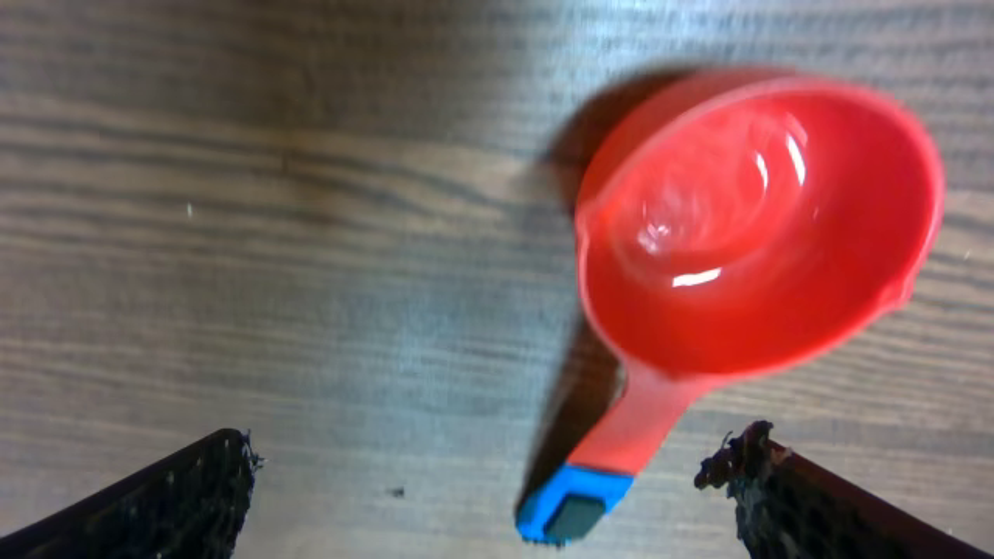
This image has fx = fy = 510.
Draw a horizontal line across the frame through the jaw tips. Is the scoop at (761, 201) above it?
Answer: Yes.
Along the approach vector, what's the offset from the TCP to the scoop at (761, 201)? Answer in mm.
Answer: The scoop at (761, 201): 41mm.
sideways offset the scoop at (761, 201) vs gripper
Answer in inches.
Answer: 2.4in right.
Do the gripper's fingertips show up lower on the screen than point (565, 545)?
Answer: No.
